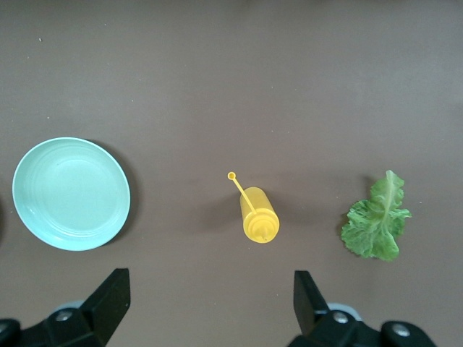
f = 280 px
1. Hey, quick one: is the lettuce leaf at pixel (372, 230) or the yellow squeeze bottle at pixel (261, 223) closer to the gripper's fingertips?
yellow squeeze bottle
2. Going by the photo, to move the mint green plate at pixel (71, 193) to where the yellow squeeze bottle at pixel (261, 223) is, would you go right or left?
right
